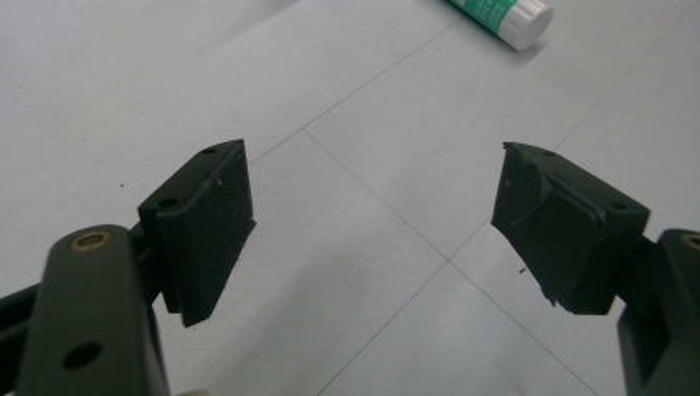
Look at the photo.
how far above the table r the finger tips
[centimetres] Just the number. 4.7
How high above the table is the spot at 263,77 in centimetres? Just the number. 0.0
